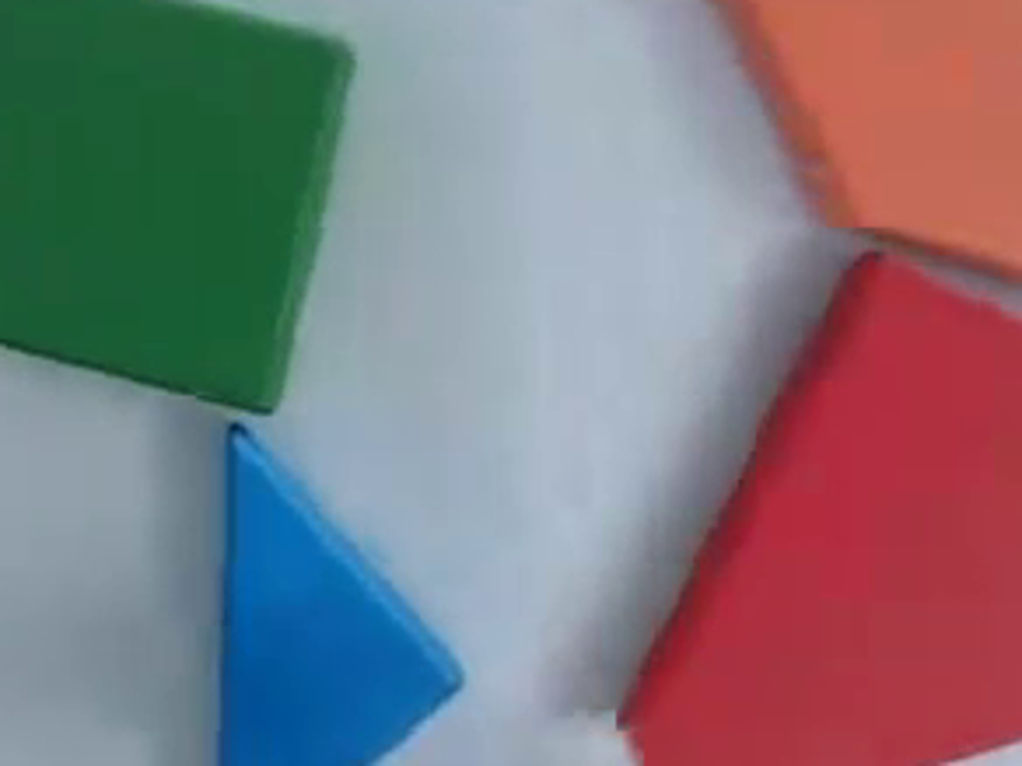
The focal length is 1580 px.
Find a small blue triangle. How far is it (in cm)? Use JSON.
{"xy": [309, 655], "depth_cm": 16.0}
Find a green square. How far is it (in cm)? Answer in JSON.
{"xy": [134, 183], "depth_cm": 14.7}
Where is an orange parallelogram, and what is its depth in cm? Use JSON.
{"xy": [904, 26], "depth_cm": 14.3}
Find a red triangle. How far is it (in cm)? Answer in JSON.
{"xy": [1009, 568], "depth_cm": 15.1}
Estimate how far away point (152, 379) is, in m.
0.152
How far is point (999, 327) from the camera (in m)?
0.147
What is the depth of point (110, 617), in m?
0.167
